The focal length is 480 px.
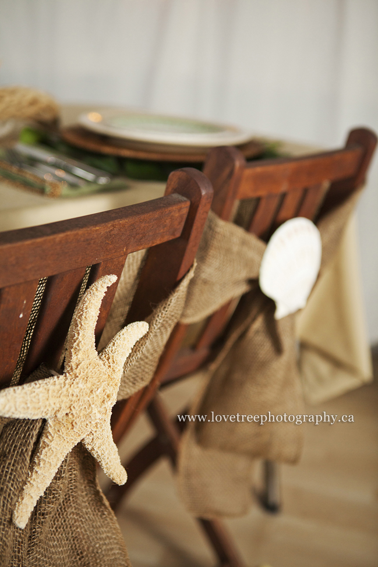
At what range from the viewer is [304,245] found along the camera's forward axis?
0.77 meters

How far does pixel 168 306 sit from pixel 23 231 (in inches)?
7.8

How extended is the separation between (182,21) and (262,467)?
159cm

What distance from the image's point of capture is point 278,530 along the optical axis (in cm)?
123

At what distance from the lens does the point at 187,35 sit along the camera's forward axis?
5.97 feet

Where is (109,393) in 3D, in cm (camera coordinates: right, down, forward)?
(-8, 11, 49)

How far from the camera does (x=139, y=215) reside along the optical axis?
44 centimetres

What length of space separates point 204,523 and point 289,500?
14.7 inches

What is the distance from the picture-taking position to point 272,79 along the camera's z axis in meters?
1.77

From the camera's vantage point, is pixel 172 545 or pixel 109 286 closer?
pixel 109 286

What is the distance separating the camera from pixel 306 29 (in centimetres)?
169

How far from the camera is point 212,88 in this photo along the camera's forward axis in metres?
1.86

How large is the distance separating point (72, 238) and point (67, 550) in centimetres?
37

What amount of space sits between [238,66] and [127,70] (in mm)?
465

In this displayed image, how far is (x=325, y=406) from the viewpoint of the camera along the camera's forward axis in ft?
5.61

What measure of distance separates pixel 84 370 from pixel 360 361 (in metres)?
0.86

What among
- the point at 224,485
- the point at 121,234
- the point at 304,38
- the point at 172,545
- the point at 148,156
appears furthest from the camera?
the point at 304,38

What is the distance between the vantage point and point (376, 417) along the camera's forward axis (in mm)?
1674

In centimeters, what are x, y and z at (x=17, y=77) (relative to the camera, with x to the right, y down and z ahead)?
(-73, -87, 205)

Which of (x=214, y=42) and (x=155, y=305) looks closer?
(x=155, y=305)

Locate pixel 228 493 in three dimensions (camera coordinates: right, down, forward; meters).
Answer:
(0.08, 0.43, 0.98)

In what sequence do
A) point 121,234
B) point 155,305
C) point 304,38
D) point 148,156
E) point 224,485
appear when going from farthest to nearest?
point 304,38
point 224,485
point 148,156
point 155,305
point 121,234

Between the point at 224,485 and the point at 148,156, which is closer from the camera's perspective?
the point at 148,156
